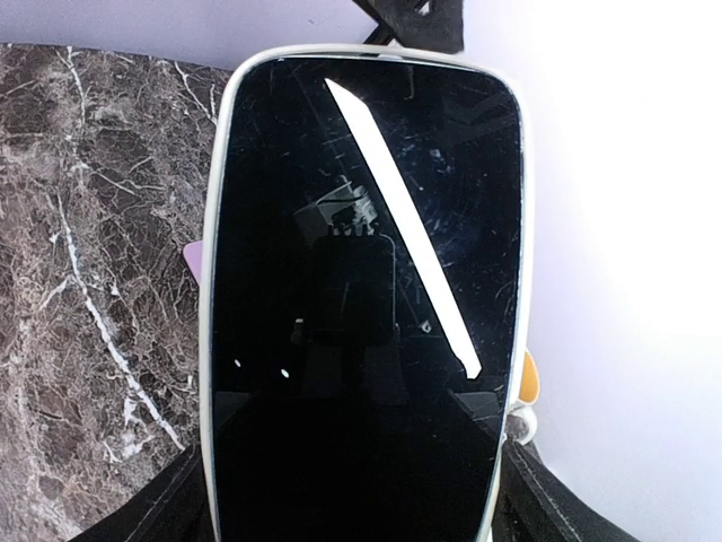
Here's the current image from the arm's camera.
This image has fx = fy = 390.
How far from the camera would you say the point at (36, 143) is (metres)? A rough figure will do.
Roughly 0.27 m
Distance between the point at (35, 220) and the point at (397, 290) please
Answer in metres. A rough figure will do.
Roughly 0.32 m
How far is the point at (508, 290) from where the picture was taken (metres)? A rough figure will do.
Roughly 0.07 m
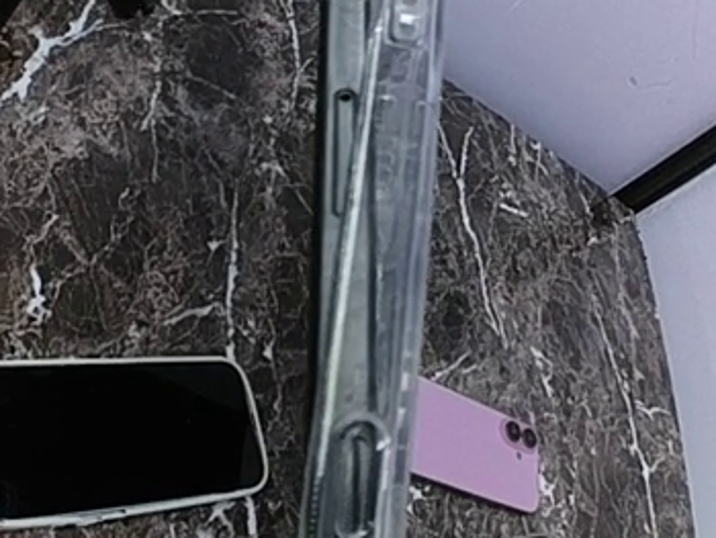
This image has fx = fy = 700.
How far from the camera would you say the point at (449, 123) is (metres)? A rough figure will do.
Roughly 0.64 m
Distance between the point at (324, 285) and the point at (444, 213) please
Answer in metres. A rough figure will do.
Roughly 0.50 m
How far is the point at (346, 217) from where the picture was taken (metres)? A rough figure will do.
Roughly 0.08 m
